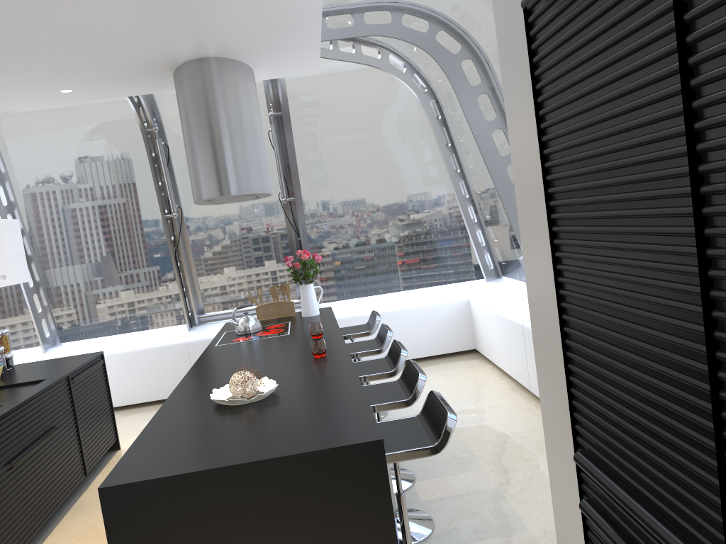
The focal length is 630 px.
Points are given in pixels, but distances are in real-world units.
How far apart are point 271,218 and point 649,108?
5.98 m

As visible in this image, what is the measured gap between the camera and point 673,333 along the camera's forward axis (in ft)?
3.48

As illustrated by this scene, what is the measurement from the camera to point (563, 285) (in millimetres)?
1517

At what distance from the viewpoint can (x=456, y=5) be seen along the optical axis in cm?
451

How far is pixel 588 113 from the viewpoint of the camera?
4.12 feet

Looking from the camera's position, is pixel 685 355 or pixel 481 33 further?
pixel 481 33

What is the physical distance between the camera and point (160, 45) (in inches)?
156

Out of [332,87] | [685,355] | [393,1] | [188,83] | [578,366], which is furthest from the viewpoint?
[332,87]

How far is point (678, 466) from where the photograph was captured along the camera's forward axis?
1.11m

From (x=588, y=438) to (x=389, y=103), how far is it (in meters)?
5.51

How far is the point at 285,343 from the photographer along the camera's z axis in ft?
14.5

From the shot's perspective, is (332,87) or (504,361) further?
(332,87)

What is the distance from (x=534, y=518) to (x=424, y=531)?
1.88ft

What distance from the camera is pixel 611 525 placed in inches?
55.0

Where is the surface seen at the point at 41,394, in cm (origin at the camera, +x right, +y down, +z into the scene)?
(-205, 78, 401)

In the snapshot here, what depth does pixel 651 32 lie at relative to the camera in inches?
38.8

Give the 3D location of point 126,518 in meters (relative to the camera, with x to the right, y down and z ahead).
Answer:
(-0.82, 0.86, 2.19)

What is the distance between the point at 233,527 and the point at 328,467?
395 mm

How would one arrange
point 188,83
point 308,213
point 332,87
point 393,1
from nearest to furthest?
point 188,83, point 393,1, point 332,87, point 308,213

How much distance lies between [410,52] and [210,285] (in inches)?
129

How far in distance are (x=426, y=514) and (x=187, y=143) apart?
9.87 ft

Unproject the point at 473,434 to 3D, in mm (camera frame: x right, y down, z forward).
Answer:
(799, 1172, 4529)

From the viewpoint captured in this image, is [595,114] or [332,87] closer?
[595,114]
